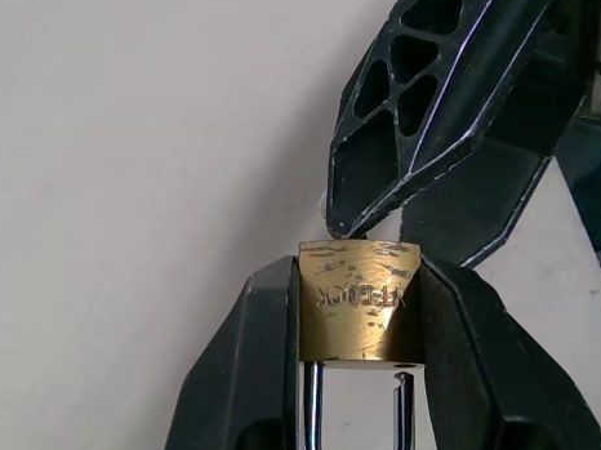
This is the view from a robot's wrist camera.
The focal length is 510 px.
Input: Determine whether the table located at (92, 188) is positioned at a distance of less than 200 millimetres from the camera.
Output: nope
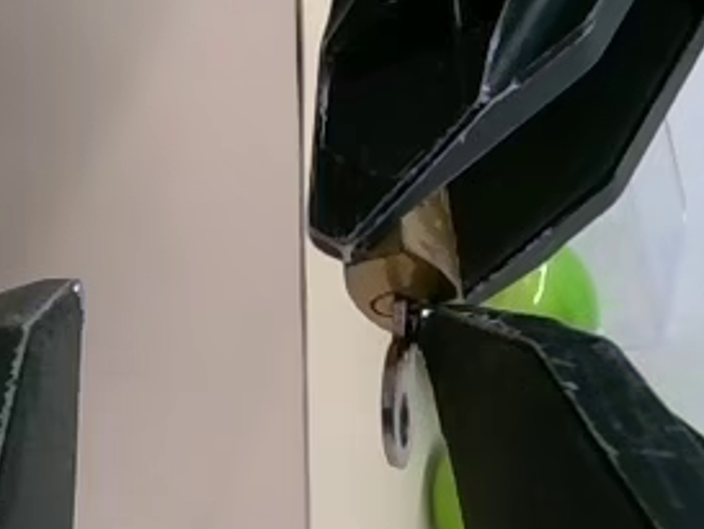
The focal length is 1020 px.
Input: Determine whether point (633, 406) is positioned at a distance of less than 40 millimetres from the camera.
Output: nope
